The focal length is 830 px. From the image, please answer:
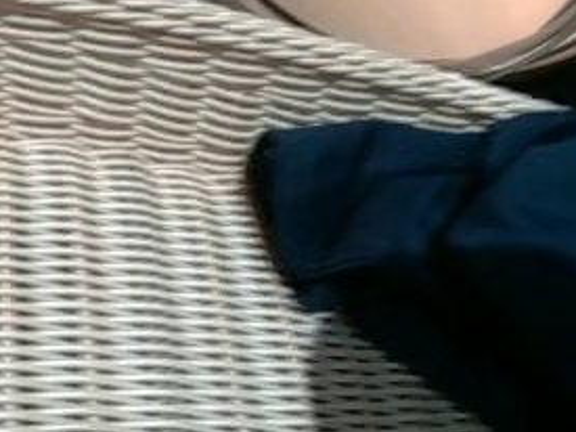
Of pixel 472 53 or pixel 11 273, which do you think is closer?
pixel 11 273

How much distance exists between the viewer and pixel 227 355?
284 millimetres

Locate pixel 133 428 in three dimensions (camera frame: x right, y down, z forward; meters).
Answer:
(-0.048, 0.065, 0.249)

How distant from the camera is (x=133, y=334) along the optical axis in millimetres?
268

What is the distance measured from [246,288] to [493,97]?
0.463ft

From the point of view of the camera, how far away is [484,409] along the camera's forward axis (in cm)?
32.2

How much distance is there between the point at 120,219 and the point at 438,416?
0.461 feet

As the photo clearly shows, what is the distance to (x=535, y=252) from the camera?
32.6cm

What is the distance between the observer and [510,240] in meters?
0.328

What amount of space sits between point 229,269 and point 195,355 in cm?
4.1

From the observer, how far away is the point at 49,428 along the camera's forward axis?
0.769 feet

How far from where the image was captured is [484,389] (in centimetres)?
32.3

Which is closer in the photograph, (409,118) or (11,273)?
(11,273)

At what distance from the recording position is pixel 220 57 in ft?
0.987

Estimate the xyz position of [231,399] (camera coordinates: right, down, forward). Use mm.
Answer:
(-19, 61, 276)

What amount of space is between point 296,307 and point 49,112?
0.116 m

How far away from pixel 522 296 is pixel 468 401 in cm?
4.5

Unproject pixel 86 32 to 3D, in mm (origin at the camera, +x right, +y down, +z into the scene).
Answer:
(-69, -63, 275)

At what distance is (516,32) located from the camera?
0.429 m

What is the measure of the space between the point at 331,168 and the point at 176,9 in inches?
3.39

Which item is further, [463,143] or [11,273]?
[463,143]
